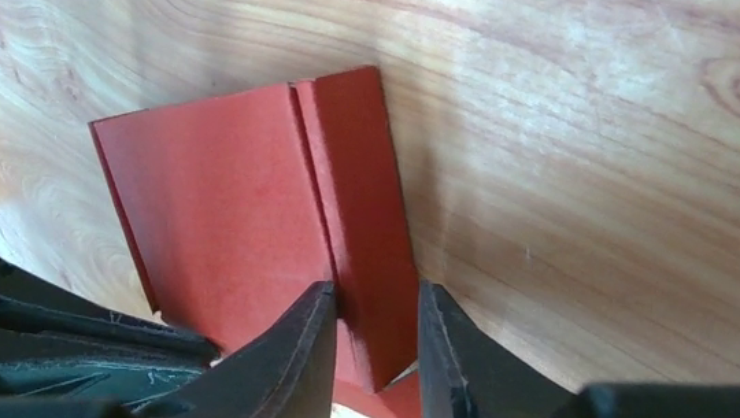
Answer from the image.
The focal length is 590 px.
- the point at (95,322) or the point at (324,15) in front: The point at (324,15).
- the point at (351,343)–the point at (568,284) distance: 5.8cm.
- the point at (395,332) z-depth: 15.9cm.
